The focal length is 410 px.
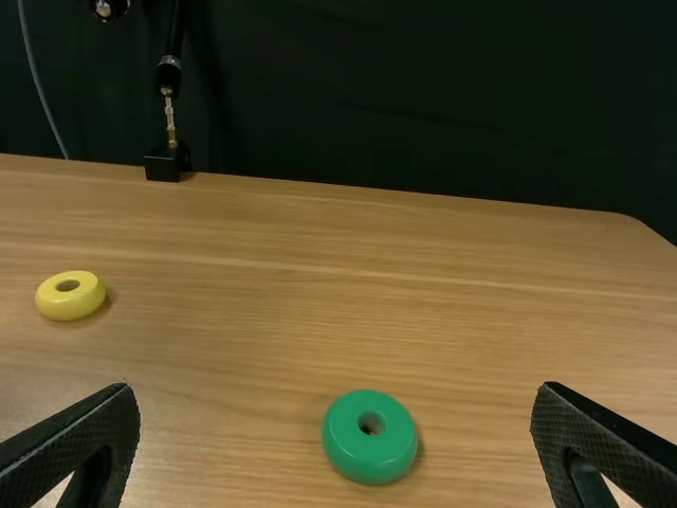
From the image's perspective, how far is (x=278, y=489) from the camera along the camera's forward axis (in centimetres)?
22.7

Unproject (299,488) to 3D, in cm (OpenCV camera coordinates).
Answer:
(-1.8, 13.0, 22.9)

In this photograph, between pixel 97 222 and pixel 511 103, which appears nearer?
pixel 97 222

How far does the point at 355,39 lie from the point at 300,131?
16.1 centimetres

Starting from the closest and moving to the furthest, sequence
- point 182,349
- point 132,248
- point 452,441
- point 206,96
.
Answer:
point 452,441, point 182,349, point 132,248, point 206,96

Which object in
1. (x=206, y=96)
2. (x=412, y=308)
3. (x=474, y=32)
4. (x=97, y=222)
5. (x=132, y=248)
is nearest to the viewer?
(x=412, y=308)

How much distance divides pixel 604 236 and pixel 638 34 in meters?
0.286

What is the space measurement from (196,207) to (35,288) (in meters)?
0.200

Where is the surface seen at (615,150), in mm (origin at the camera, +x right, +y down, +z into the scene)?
(445, -165, 637)

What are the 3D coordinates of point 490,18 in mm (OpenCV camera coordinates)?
(223, -334, 570)

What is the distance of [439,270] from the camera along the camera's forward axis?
43.8cm

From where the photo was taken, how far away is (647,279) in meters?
0.460

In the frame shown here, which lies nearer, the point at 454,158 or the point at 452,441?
the point at 452,441

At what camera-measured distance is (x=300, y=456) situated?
0.803ft

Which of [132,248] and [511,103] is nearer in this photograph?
[132,248]

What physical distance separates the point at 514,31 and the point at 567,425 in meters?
0.643

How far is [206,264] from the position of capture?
0.408 meters

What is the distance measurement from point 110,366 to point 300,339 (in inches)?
5.48

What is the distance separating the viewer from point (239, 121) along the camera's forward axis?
67.5 cm

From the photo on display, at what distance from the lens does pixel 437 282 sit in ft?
1.375

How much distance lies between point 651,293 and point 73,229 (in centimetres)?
62.7

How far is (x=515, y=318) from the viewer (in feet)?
1.242

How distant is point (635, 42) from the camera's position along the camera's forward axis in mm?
566
